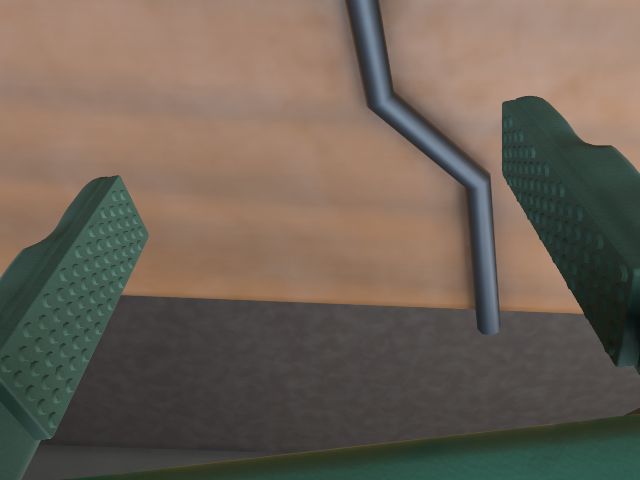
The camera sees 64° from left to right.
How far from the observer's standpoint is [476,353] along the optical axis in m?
1.466

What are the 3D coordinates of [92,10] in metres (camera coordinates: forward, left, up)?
(0.249, 0.110, 0.111)

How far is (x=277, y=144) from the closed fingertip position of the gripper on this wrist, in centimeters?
15.0

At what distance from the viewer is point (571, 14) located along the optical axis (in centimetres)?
24.9

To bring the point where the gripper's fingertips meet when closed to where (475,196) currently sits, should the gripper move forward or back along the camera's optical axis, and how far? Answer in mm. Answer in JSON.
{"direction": "forward", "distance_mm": 146}

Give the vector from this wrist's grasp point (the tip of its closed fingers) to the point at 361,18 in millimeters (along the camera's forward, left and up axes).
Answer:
(91, -22, 83)

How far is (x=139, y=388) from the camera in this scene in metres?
1.567

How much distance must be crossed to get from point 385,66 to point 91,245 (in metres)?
0.175

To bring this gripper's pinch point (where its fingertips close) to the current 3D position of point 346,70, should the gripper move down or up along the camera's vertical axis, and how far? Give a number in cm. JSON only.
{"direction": "up", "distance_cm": 6.9}

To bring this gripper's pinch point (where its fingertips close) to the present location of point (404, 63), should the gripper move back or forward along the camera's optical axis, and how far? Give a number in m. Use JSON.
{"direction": "forward", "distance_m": 0.118}

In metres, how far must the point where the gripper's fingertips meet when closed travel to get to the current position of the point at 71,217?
0.063

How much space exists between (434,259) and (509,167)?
0.679 ft

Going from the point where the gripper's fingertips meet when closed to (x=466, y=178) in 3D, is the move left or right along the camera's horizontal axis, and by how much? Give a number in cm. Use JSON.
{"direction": "right", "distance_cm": 8.3}

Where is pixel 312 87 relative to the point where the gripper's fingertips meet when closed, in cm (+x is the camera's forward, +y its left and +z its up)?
(12.5, 0.1, 6.2)

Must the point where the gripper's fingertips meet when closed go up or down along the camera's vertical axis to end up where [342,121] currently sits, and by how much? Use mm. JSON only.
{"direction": "up", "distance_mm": 46}

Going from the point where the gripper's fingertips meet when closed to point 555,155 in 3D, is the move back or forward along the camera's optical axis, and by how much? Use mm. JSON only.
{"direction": "back", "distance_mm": 39}

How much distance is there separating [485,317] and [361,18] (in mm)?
210

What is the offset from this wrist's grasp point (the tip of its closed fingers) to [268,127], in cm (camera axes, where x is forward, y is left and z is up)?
(13.9, 2.6, 4.4)

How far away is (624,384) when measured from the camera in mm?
1540

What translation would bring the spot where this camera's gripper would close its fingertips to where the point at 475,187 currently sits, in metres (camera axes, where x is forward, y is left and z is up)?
(0.142, -0.089, 0.011)
